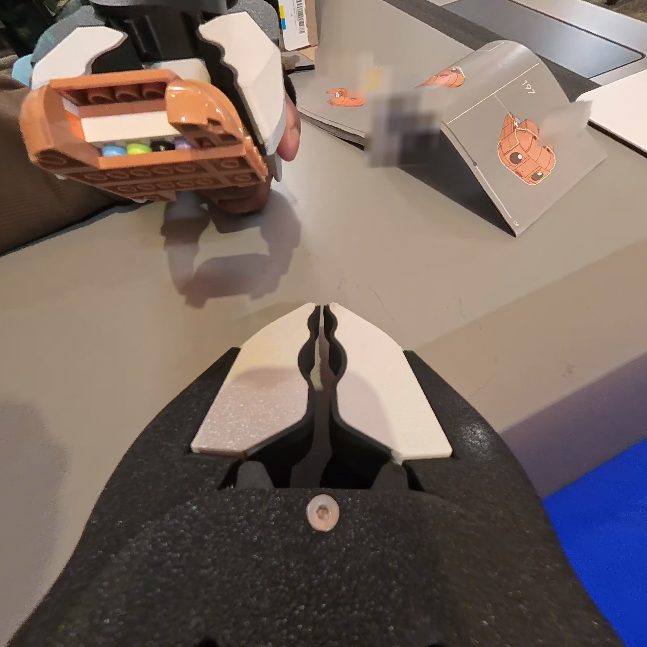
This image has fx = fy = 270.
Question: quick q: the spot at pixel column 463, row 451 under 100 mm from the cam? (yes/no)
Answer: yes

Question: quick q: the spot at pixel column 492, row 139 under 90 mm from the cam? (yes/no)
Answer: no

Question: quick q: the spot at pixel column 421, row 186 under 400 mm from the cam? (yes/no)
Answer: yes

